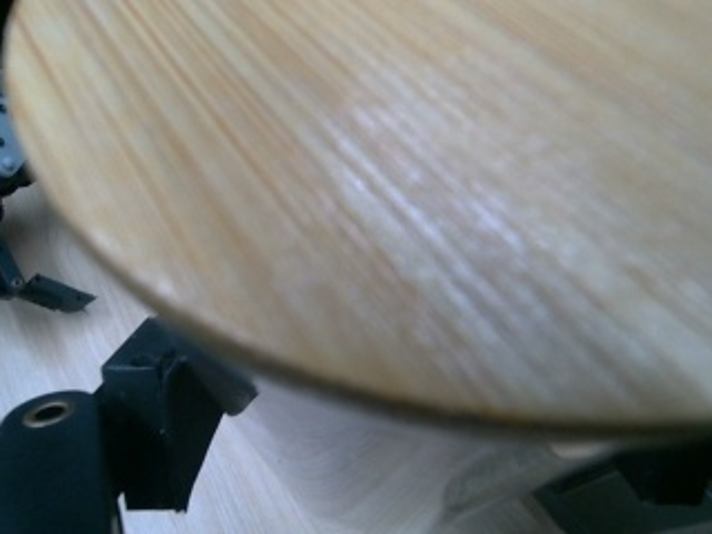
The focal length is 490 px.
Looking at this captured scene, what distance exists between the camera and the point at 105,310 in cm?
33.5

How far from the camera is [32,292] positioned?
29.9cm

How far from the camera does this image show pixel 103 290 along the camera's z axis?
34.3 centimetres

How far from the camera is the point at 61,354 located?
31.5 cm

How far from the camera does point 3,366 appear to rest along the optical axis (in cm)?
30.7

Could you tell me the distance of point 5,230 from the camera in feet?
1.18

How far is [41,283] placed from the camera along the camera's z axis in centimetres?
30.2

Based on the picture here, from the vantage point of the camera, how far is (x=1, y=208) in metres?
0.30

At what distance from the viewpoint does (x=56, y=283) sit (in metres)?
0.31
